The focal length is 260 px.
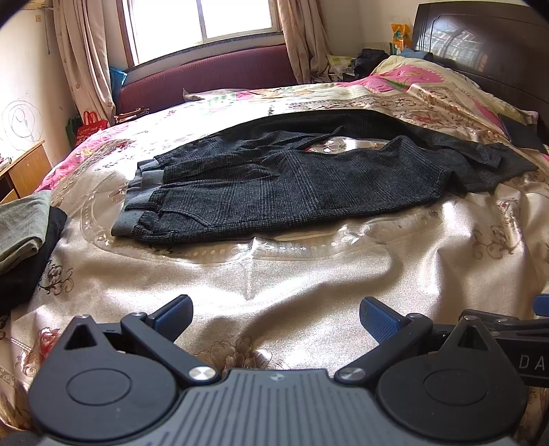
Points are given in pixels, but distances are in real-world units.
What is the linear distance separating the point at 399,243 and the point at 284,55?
7.243ft

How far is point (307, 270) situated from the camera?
23.0 centimetres

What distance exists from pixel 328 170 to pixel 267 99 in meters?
0.698

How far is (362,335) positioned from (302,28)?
7.862 ft

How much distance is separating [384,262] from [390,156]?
0.256m

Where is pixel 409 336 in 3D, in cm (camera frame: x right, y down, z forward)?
(4.6, 3.4, 7.6)

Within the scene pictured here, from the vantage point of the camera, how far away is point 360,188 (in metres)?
0.344

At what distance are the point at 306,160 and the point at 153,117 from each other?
1039 mm

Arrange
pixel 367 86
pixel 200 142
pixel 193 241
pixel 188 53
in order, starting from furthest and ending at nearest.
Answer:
pixel 188 53 > pixel 367 86 > pixel 200 142 > pixel 193 241

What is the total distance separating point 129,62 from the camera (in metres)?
1.691

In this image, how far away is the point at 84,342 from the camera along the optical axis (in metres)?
0.070

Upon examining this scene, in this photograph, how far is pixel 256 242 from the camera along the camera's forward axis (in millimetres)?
267

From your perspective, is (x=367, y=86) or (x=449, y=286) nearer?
(x=449, y=286)

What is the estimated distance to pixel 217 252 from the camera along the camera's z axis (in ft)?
0.868

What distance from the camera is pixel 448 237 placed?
24.2 cm

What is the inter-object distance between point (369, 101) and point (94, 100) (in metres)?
2.289

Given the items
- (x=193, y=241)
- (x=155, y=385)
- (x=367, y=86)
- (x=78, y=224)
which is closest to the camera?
(x=155, y=385)

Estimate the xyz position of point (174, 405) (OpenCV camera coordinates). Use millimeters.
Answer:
(-24, 39, 47)

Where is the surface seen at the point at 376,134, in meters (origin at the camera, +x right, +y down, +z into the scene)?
(0.225, -0.233, 0.513)

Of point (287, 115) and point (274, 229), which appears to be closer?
point (274, 229)

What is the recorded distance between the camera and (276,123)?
1.831 ft

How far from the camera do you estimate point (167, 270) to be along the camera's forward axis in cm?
25.2

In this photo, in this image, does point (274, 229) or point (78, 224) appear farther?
point (78, 224)
